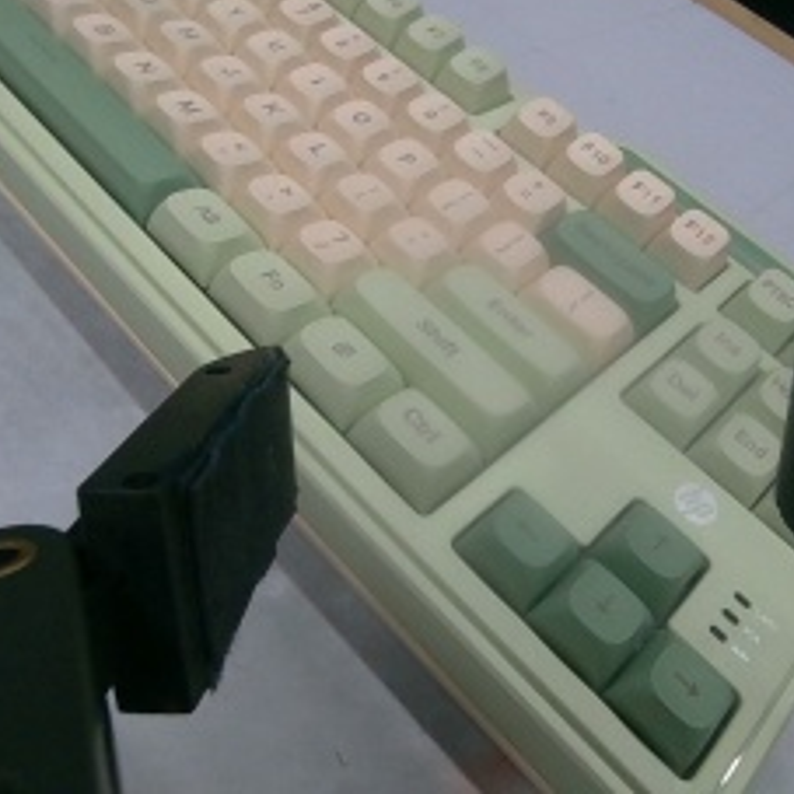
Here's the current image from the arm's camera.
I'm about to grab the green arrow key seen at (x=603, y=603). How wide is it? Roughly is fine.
17 mm.

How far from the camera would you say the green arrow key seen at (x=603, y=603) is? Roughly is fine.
137 mm.

